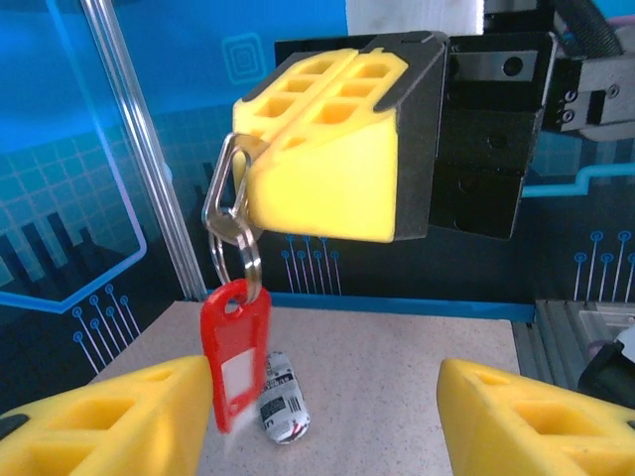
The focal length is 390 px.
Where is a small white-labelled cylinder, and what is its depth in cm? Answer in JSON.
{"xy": [282, 399], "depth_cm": 52.7}
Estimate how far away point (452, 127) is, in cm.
13.5
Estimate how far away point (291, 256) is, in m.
0.816
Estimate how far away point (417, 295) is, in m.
0.759
